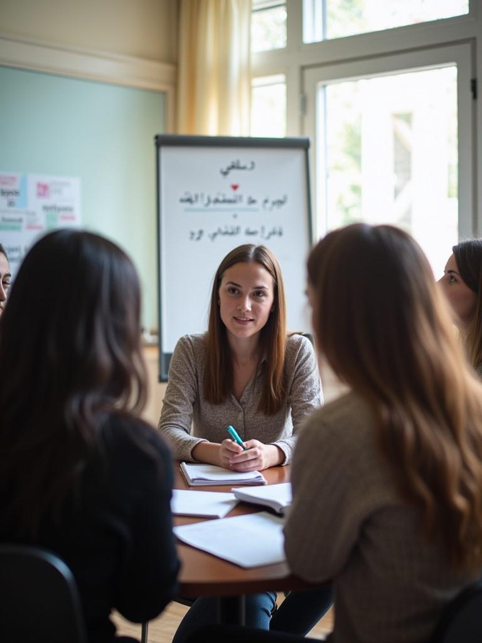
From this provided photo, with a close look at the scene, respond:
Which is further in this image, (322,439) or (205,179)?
(205,179)

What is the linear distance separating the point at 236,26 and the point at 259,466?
2.75 metres

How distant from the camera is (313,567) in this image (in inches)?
46.0

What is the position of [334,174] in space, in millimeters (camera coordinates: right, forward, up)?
(495, 3918, 779)

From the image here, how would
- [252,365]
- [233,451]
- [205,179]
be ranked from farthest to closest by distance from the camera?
[205,179] → [252,365] → [233,451]

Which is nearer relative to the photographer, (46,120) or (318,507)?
(318,507)

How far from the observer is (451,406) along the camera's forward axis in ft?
3.74

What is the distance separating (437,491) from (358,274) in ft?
1.15

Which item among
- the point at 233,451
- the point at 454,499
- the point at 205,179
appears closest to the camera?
the point at 454,499

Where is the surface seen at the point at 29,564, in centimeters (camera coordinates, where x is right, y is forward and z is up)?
(-29, 99, -33)

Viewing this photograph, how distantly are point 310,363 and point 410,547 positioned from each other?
119 centimetres

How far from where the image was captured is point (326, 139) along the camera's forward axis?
12.8 feet

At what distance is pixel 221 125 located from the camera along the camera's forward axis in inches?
155

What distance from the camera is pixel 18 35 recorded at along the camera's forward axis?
3604 mm

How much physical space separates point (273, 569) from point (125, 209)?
303cm

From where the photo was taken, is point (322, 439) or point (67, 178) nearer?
point (322, 439)

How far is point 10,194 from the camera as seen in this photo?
3.61m

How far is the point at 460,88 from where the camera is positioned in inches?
133

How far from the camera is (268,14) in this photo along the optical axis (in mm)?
4012

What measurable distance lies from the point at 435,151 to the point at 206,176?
1111 millimetres

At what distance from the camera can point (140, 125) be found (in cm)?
409

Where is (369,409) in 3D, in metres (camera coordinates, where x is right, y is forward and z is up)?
(0.20, 1.14, -0.14)

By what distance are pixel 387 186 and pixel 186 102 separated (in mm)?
1211
